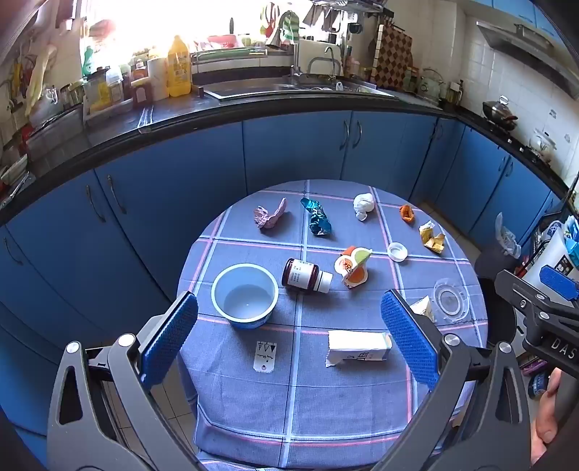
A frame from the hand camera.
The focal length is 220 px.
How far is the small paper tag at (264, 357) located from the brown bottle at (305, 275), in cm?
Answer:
12.4 centimeters
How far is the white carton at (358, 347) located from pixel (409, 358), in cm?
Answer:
18.6 centimeters
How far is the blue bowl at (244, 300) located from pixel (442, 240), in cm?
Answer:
42.1 centimeters
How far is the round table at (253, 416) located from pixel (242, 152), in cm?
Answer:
54.2 centimeters
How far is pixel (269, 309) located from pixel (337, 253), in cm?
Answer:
17.7 centimeters
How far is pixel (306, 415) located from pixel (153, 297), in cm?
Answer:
68.7 centimeters
